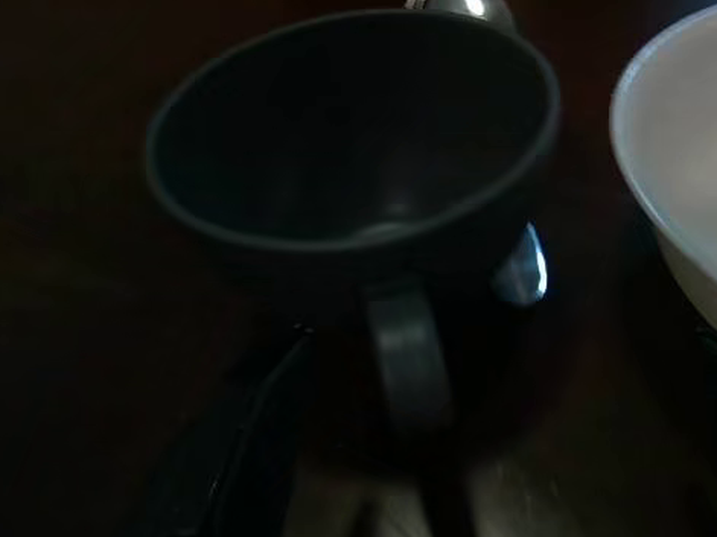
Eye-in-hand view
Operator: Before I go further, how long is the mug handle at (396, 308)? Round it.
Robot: Approximately 3 cm.
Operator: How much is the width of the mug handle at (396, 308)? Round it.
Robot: Approximately 1 cm.
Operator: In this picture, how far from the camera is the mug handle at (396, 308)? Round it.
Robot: Approximately 11 cm.
